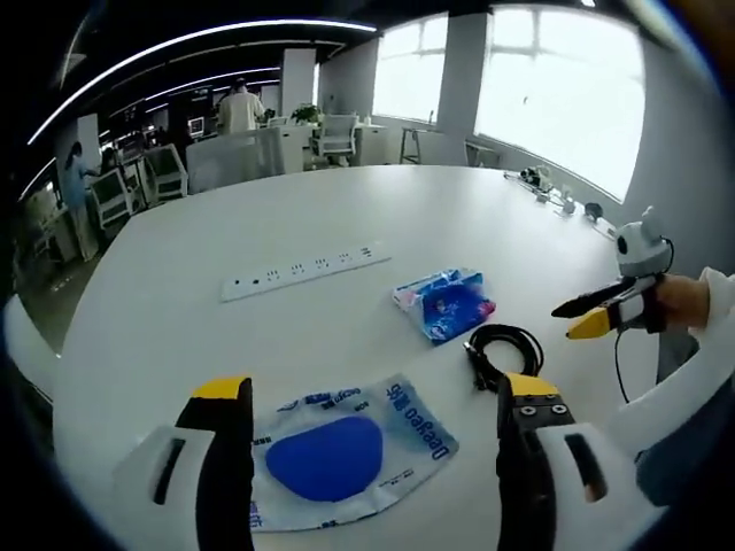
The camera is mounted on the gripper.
Query: how far between the pack seen at [447, 304] and the large white round table seen at [378, 207]
Use inches.
Result: 14.1
Query: Based on this photo, what's the distance between the coil seen at [501, 349] and the white power strip seen at [304, 271]? Use inches.
Result: 12.5
Query: What depth does the camera see the large white round table seen at [378, 207] at? Use inches.
Result: 23.7
